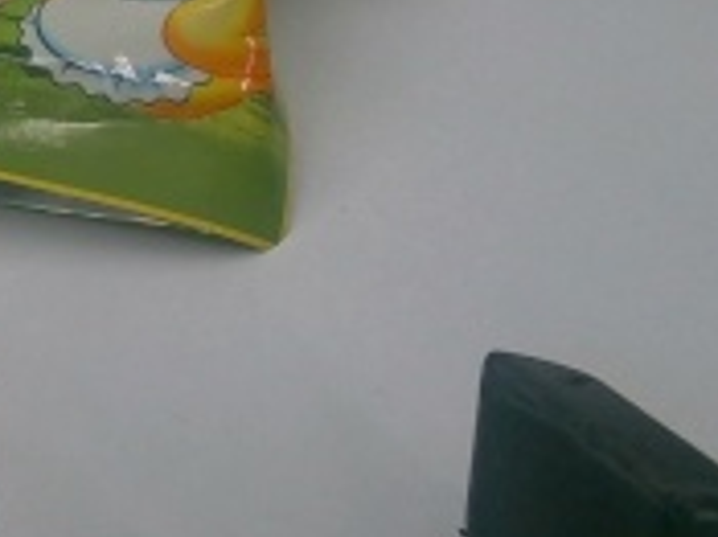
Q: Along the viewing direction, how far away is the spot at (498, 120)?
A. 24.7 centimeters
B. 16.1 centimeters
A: A
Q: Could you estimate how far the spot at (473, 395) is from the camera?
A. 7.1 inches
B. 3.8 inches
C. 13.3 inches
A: A
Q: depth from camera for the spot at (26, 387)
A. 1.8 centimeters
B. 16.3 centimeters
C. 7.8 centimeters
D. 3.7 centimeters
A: B
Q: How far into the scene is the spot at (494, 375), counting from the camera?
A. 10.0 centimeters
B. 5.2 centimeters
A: A
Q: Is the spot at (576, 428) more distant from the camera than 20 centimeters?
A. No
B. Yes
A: A
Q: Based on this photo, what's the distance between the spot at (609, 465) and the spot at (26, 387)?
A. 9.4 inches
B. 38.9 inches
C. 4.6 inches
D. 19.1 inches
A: C
